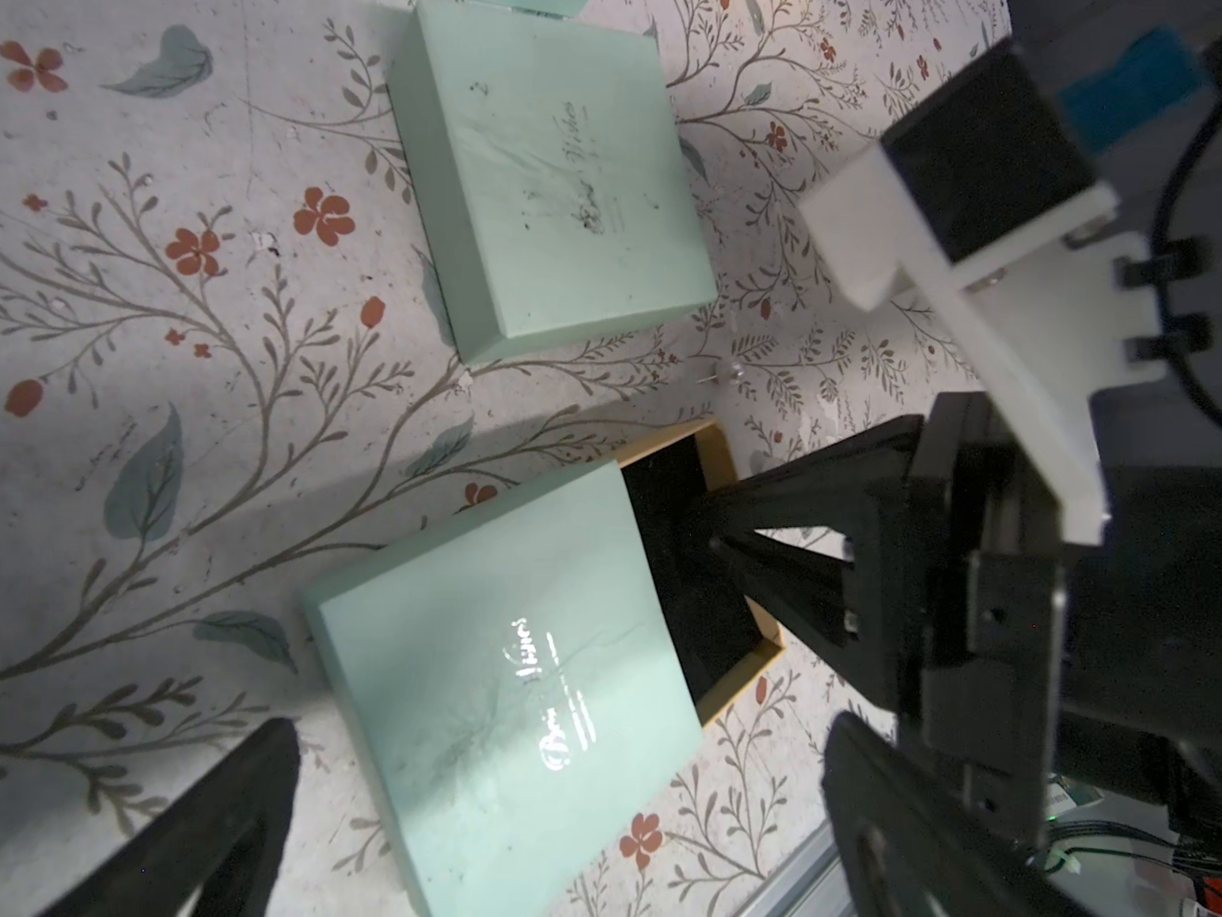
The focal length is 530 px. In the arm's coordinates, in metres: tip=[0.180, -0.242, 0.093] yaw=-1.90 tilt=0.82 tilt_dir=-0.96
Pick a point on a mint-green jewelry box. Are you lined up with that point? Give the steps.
Mint-green jewelry box: pixel (491, 634)
Where the gripper would land, going straight down: (464, 687)
Offset right in the image ≈ 0.007 m
Offset up in the image ≈ 0.011 m
Image right, in the arm's axes = (cos(yaw), sin(yaw)) = (cos(-1.90), sin(-1.90)) = (-0.323, -0.946)
Image up, in the arm's axes = (-sin(yaw), cos(yaw)) = (0.946, -0.323)
Move = offset right × image right + offset up × image up = 0.007 × (-0.323, -0.946) + 0.011 × (0.946, -0.323) = (0.008, -0.010) m
Target = tip + move = (0.180, -0.242) + (0.008, -0.010) = (0.188, -0.252) m
Distance to move = √(0.008² + (-0.010)²) = 0.013 m
Lined up (within 0.02 m)? 0.013 < 0.02, so yes
